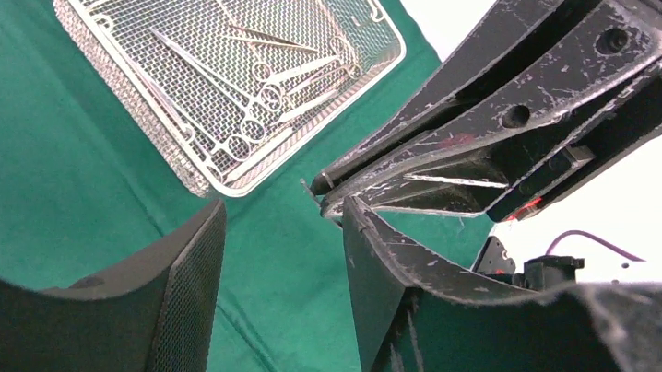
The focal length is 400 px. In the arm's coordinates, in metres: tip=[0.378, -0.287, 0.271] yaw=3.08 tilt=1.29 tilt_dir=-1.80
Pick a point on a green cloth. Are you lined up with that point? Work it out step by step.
Green cloth: pixel (34, 187)
Where the gripper would land if lowered vertically: (141, 266)
Gap right in the picture ≈ -0.092 m
Gap up in the picture ≈ 0.056 m
Picture right, in the arm's axes = (cos(yaw), sin(yaw)) = (cos(3.08), sin(3.08)) = (-0.998, 0.062)
Picture up, in the arm's axes = (-sin(yaw), cos(yaw)) = (-0.062, -0.998)
Move = gap right · picture right + gap up · picture up = -0.092 · (-0.998, 0.062) + 0.056 · (-0.062, -0.998) = (0.088, -0.062) m
Target = tip + move = (0.378, -0.287) + (0.088, -0.062) = (0.466, -0.349) m
Length of the move = √(0.088² + (-0.062)²) = 0.108 m
Lined up (within 0.02 m)? 0.108 ≥ 0.02, so no
